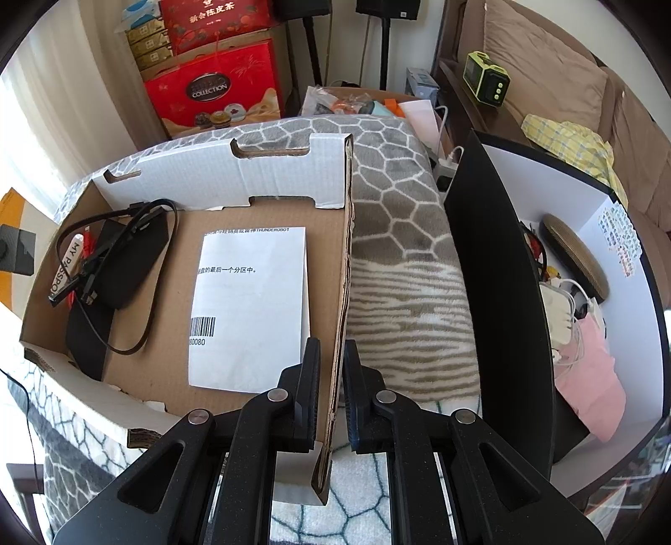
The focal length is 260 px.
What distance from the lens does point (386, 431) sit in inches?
2.61

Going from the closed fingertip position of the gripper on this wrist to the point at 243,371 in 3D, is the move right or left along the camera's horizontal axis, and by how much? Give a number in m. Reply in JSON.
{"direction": "left", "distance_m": 0.047}

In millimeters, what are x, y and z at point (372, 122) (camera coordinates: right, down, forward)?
(53, -180, 255)

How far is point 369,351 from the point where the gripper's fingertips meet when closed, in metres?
0.03

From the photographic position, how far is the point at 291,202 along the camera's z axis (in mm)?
191

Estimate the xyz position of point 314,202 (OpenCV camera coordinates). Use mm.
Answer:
(-9, -58, 189)

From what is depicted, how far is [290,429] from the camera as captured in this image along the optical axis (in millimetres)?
67

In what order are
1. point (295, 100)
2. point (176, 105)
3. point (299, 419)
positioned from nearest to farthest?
point (299, 419) → point (176, 105) → point (295, 100)

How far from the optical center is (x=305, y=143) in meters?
0.24

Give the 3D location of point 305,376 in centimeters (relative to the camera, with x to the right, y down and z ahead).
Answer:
(-0.7, 3.5, 8.8)

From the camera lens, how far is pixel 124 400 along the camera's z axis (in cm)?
11.5

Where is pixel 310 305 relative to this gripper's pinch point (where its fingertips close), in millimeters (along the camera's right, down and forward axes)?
(-10, -21, 26)

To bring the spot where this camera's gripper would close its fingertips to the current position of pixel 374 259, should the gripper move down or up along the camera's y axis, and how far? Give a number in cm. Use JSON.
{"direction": "up", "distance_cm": 5.0}

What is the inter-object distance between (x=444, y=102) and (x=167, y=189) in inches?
27.41

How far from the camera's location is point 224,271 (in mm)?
158

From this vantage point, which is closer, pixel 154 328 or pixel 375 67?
pixel 154 328

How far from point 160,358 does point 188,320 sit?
0.03 metres

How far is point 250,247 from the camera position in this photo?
16.5 centimetres

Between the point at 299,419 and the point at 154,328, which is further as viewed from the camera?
the point at 154,328

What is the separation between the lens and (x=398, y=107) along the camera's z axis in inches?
21.53

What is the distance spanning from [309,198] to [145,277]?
145 millimetres

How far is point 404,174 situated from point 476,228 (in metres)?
0.08

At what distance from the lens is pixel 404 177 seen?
0.686 ft

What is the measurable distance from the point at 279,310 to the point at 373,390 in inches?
3.10

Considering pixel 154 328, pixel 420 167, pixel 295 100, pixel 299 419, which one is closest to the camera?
pixel 299 419

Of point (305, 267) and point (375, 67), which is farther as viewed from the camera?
point (375, 67)

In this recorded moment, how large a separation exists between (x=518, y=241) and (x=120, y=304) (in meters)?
0.30
